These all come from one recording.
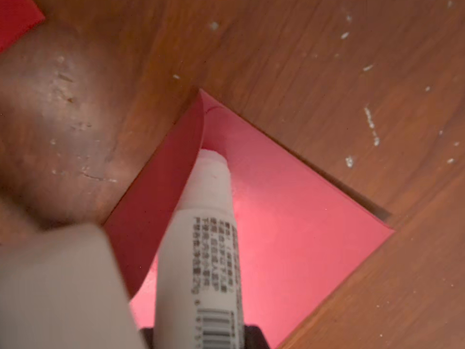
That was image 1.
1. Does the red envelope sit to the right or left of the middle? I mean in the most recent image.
Right.
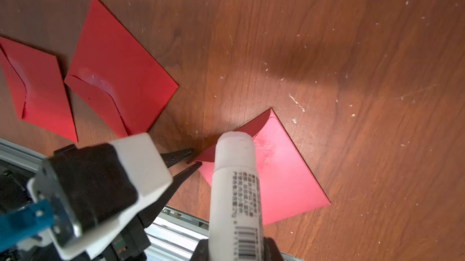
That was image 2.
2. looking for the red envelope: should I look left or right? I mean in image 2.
Left.
